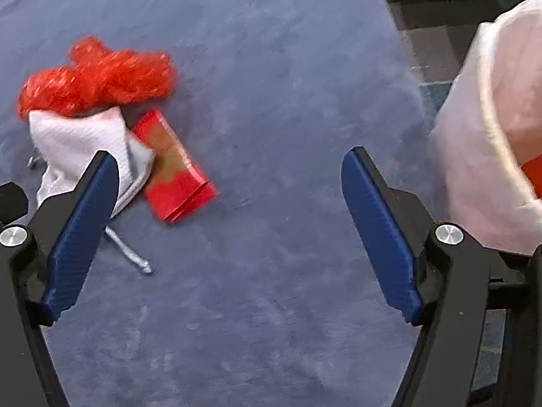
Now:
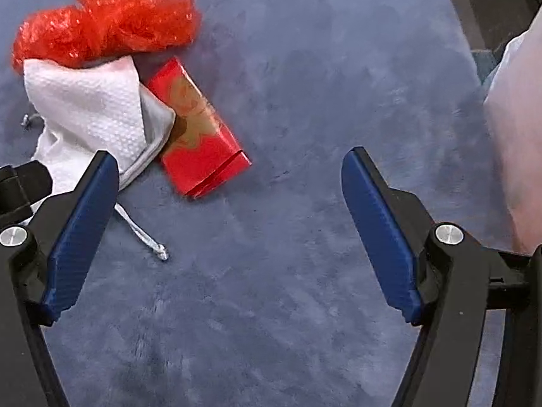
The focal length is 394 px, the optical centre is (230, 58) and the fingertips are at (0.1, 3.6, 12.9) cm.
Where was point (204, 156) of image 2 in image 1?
[179, 188]
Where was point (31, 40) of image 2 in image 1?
[34, 95]
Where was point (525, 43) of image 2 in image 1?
[461, 77]
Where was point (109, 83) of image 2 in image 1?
[100, 130]
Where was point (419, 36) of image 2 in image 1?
[368, 78]
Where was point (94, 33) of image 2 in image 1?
[86, 88]
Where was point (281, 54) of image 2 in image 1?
[245, 100]
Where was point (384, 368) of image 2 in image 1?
[338, 363]
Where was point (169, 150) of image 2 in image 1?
[150, 184]
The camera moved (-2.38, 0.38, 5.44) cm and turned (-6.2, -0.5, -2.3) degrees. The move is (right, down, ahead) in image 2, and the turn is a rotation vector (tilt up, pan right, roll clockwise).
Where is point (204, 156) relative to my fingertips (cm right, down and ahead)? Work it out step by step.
Same point in image 1: (179, 188)
Lens distortion: too large to triangulate
Depth ≈ 24.4 cm
Right of the camera ≈ -1.7 cm
Down from the camera ≈ 6.2 cm
From the fingertips = (right, down, depth) - fingertips = (-1.7, 6.2, 24.4) - (0.1, 3.6, 12.9) = (-1.8, 2.6, 11.5) cm
Would the fingertips close on that exact spot? no
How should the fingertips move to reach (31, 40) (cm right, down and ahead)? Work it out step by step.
Same point in image 1: (34, 95)
Lens distortion: too large to triangulate
Depth ≈ 25.6 cm
Right of the camera ≈ -14.2 cm
Down from the camera ≈ -1.3 cm
From the fingertips = (right, down, depth) - fingertips = (-14.2, -1.3, 25.6) - (0.1, 3.6, 12.9) = (-14.3, -4.9, 12.7) cm
Would the fingertips close on that exact spot? no
